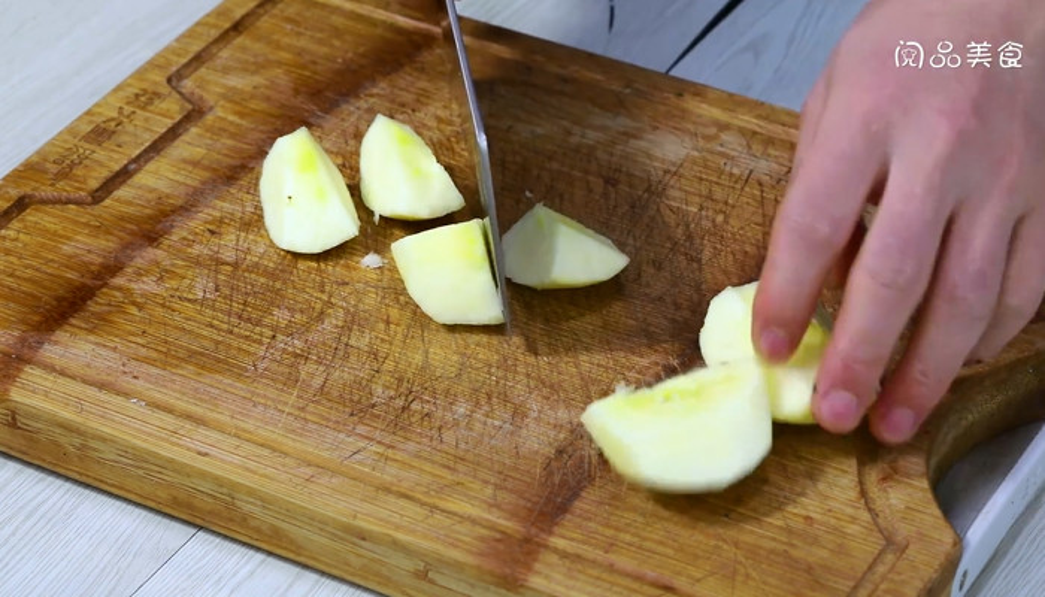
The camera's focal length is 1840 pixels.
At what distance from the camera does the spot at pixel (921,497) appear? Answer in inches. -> 25.9 in
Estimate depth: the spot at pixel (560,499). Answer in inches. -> 25.9 in
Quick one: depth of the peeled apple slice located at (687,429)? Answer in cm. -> 65.3 cm
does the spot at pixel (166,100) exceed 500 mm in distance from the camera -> Yes
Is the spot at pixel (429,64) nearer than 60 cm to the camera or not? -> No
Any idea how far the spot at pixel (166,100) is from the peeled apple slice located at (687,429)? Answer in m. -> 0.306 m
